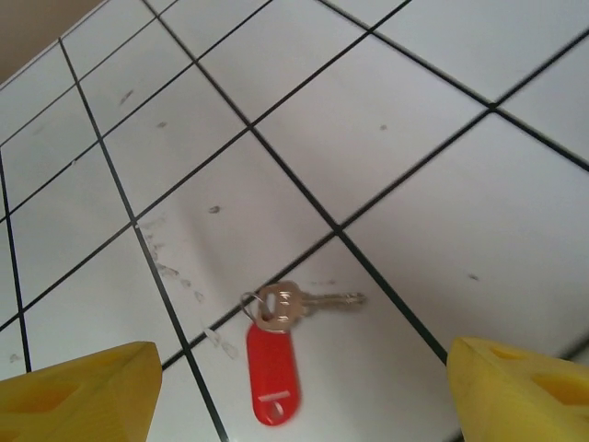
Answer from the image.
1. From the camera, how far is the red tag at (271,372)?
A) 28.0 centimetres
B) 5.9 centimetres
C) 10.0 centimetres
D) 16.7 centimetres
D
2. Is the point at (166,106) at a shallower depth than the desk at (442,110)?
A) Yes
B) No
B
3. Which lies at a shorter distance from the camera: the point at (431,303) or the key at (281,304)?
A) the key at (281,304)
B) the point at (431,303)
B
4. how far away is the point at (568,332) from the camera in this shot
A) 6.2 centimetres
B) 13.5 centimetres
B
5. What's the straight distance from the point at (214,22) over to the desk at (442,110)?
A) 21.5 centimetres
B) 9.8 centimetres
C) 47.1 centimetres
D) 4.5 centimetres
A
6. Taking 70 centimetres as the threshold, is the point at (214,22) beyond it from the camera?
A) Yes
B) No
B
